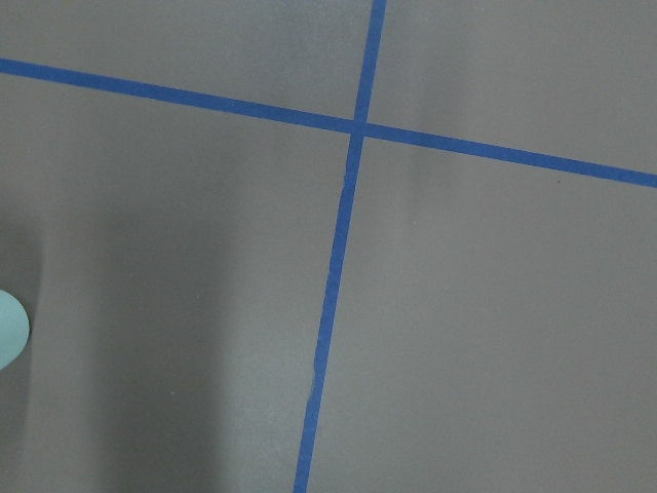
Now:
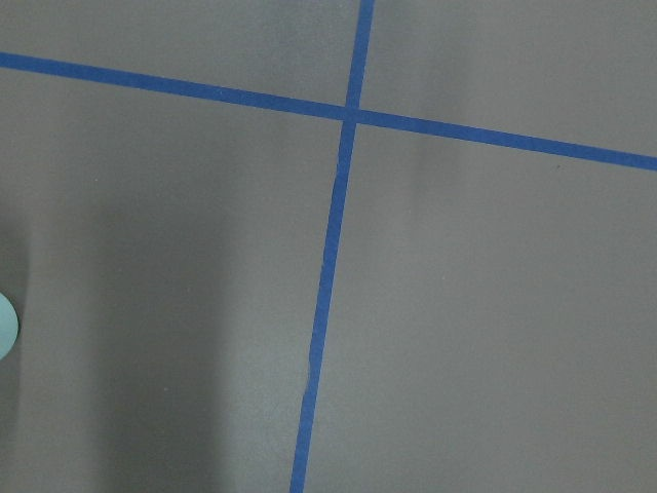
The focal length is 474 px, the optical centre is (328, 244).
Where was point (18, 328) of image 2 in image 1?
[30, 330]
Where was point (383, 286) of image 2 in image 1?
[387, 294]
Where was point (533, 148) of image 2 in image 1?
[534, 163]
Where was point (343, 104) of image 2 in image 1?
[351, 117]
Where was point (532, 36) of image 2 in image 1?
[534, 55]
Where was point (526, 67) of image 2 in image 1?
[528, 85]
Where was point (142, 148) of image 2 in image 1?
[155, 157]
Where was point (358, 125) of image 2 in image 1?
[366, 139]
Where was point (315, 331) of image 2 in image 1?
[320, 338]
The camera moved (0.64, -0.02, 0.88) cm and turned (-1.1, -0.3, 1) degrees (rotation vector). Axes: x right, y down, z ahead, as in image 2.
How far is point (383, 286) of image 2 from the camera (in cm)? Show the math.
Match in image 1: (387, 294)
Lens distortion: small
Corrected for the turn = (387, 294) rotated by (1.1, 0.3, -1) degrees = (390, 284)
Parallax in x = 390 - 383 = 7 px, too small to triangulate
Depth by eye ≈ 34.9 cm
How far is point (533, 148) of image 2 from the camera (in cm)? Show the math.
Match in image 1: (534, 163)
Lens distortion: small
Corrected for the turn = (534, 163) rotated by (1.1, 0.3, -1) degrees = (536, 150)
Parallax in x = 536 - 533 = 3 px, too small to triangulate
Depth by eye ≈ 35.2 cm
